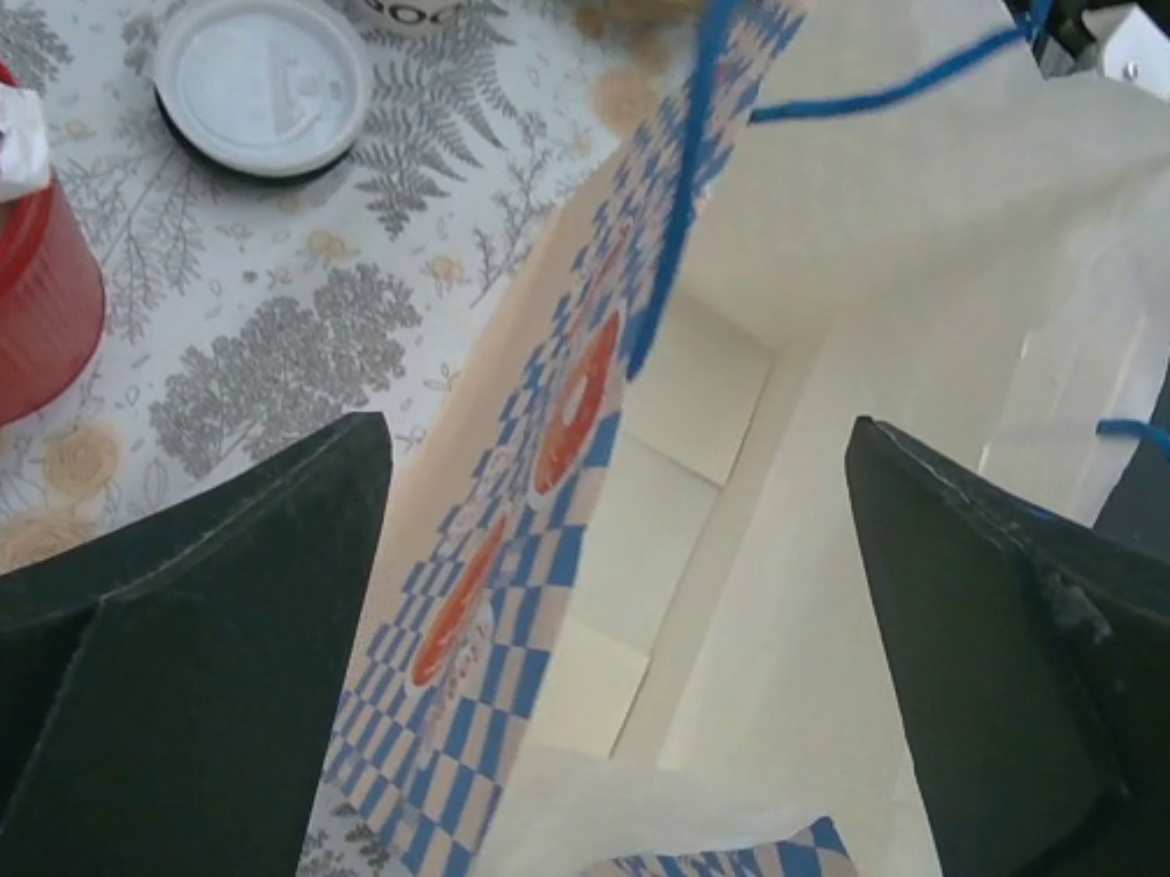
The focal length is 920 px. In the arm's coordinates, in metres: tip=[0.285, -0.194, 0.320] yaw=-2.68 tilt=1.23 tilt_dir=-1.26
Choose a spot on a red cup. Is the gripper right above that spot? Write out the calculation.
Red cup: at (1, 343)
Where the gripper would land: (367, 557)
Gap right in the picture ~ -0.135 m
Gap up in the picture ~ 0.057 m
Picture right, in the arm's axes = (cos(yaw), sin(yaw)) = (cos(-2.68), sin(-2.68)) = (-0.895, -0.445)
Picture up, in the arm's axes = (-sin(yaw), cos(yaw)) = (0.445, -0.895)
Move = gap right * picture right + gap up * picture up = -0.135 * (-0.895, -0.445) + 0.057 * (0.445, -0.895) = (0.146, 0.009) m
Goal = tip + move = (0.285, -0.194) + (0.146, 0.009) = (0.431, -0.185) m
Length of the move = sqrt(0.146**2 + 0.009**2) = 0.146 m
Lined up (within 0.02 m)? 0.146 >= 0.02, so no
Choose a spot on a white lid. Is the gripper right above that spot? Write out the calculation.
White lid: at (259, 63)
Where the gripper would land: (367, 557)
Gap right in the picture ~ -0.074 m
Gap up in the picture ~ 0.220 m
Picture right, in the arm's axes = (cos(yaw), sin(yaw)) = (cos(-2.68), sin(-2.68)) = (-0.895, -0.445)
Picture up, in the arm's axes = (-sin(yaw), cos(yaw)) = (0.445, -0.895)
Move = gap right * picture right + gap up * picture up = -0.074 * (-0.895, -0.445) + 0.220 * (0.445, -0.895) = (0.164, -0.164) m
Goal = tip + move = (0.285, -0.194) + (0.164, -0.164) = (0.449, -0.358) m
Length of the move = sqrt(0.164**2 + (-0.164)**2) = 0.232 m
Lined up (within 0.02 m)? 0.232 >= 0.02, so no
